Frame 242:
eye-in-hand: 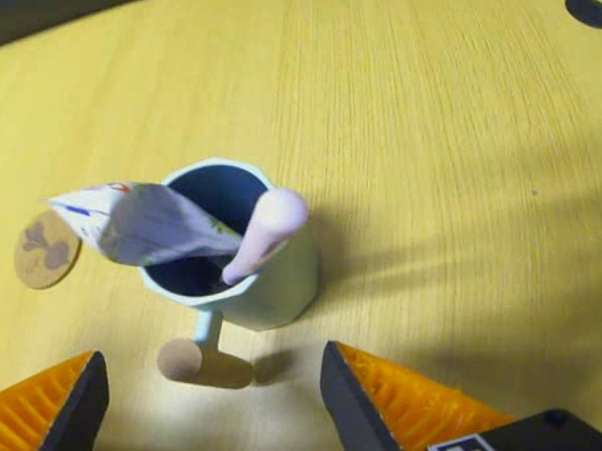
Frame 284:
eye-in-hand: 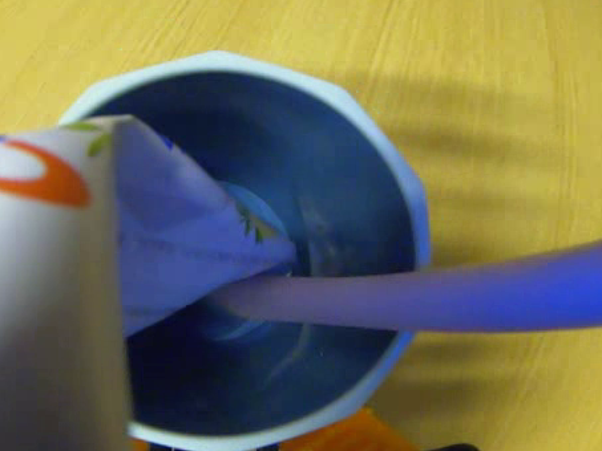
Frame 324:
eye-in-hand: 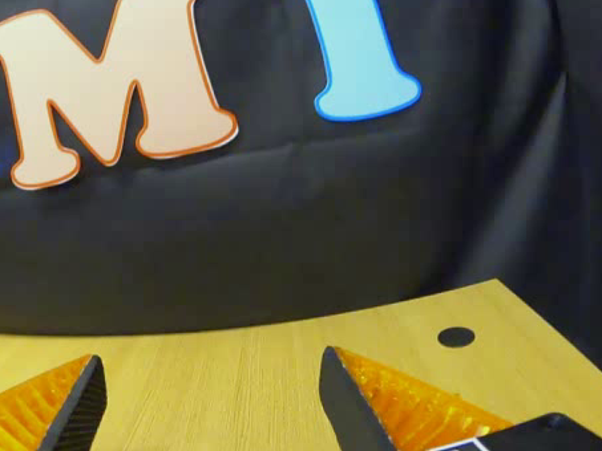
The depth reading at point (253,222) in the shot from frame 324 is 0.64 m.
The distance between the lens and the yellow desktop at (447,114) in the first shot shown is 0.30 m.
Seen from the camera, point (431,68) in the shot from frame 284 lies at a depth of 0.23 m.
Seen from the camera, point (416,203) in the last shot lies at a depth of 0.68 m.
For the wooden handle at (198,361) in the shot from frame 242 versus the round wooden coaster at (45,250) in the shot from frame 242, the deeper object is the round wooden coaster.
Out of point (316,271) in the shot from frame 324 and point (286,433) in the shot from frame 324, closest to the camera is point (286,433) in the shot from frame 324.
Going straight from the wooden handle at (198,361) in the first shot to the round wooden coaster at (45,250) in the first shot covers 0.26 m.
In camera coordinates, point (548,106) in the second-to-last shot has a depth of 0.24 m.
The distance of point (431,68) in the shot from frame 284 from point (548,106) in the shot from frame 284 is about 0.09 m.
